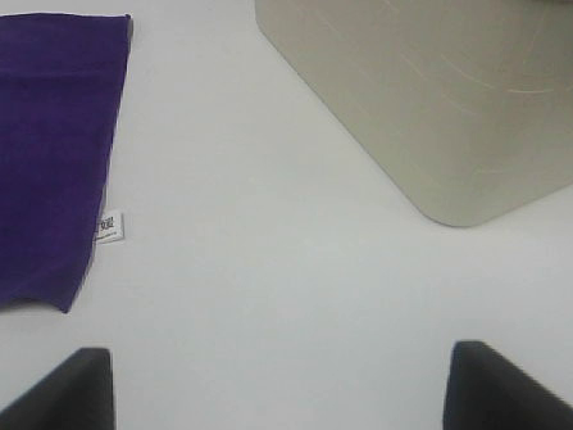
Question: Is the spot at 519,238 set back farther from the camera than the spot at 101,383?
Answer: yes

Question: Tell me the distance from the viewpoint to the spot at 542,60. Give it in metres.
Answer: 0.335 m

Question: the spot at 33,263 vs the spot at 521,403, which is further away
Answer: the spot at 33,263

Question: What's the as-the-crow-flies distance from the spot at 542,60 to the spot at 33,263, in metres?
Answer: 0.320 m

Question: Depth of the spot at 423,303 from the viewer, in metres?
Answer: 0.409 m

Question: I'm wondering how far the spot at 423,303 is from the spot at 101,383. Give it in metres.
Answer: 0.322 m

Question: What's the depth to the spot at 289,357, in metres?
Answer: 0.382 m

